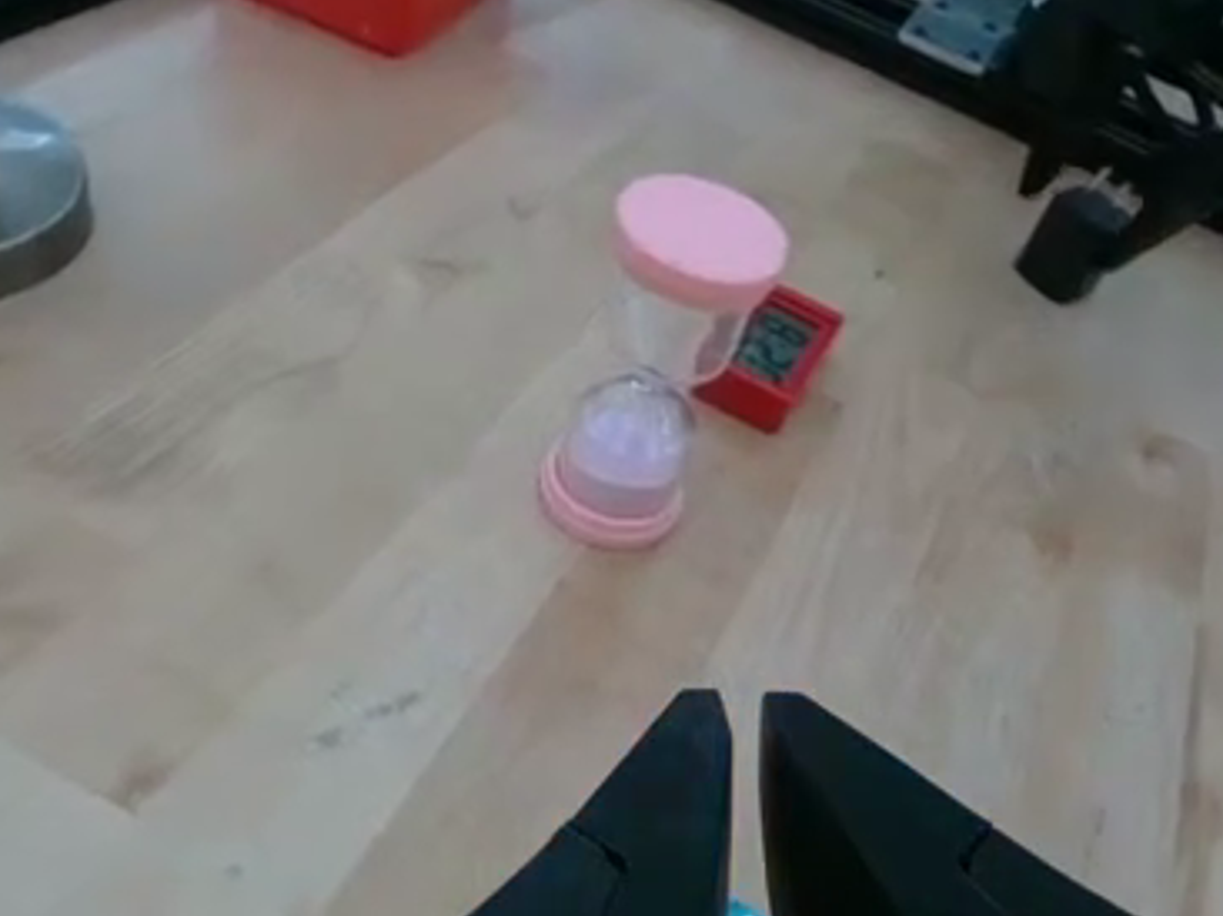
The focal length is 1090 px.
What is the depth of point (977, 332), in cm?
44.7
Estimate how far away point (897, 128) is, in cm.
55.4
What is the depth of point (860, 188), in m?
0.50
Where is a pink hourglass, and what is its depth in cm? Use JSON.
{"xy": [703, 242], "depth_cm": 25.9}
